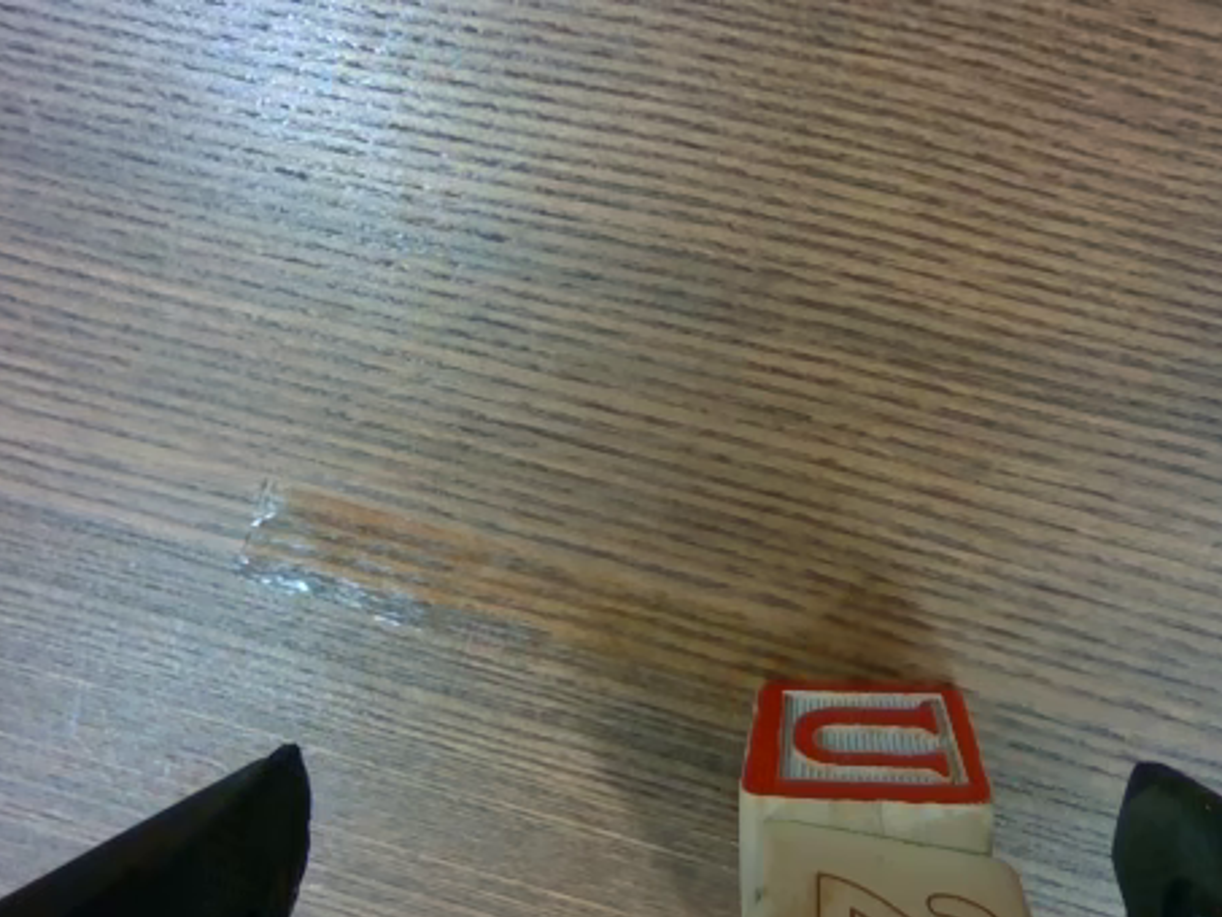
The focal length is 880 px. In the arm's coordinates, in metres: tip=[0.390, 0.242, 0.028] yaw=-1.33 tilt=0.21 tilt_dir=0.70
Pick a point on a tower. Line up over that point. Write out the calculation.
Tower: at (861, 748)
Spot straight below the gripper: (736, 655)
Error right in the picture ≈ 0.017 m
Error up in the picture ≈ -0.004 m
Picture right, in the arm's axes = (cos(yaw), sin(yaw)) = (cos(-1.33), sin(-1.33)) = (0.238, -0.971)
Picture up, in the arm's axes = (-sin(yaw), cos(yaw)) = (0.971, 0.238)
Move = error right × picture right + error up × picture up = 0.017 × (0.238, -0.971) + (-0.004) × (0.971, 0.238) = (0.000, -0.017) m
Target = tip + move = (0.390, 0.242) + (0.000, -0.017) = (0.390, 0.225) m
Length of the move = √(0.000² + (-0.017)²) = 0.017 m
Lined up to begin with (within 0.02 m)? 0.017 < 0.02, so yes
